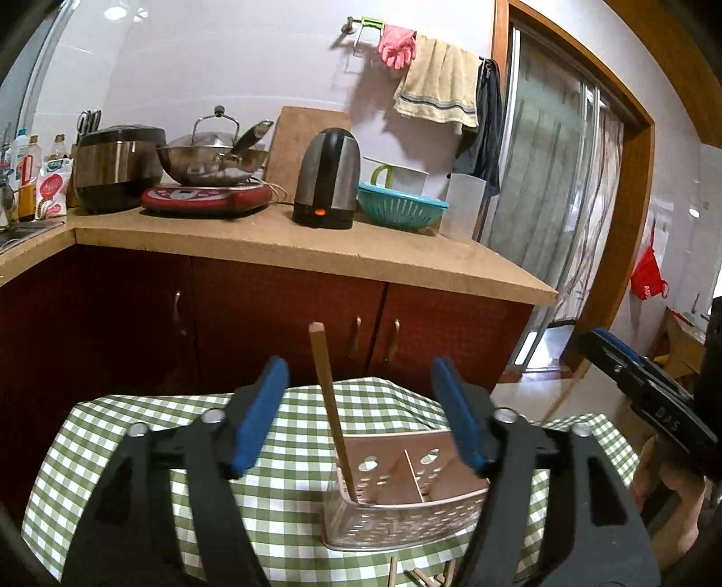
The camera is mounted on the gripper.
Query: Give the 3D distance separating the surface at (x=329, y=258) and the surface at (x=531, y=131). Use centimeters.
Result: 147.2 cm
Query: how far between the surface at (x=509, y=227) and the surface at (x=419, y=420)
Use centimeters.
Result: 131.0 cm
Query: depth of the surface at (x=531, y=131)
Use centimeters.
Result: 114.0 cm
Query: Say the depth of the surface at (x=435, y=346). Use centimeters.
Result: 56.9 cm
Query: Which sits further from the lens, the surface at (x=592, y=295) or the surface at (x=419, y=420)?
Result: the surface at (x=592, y=295)
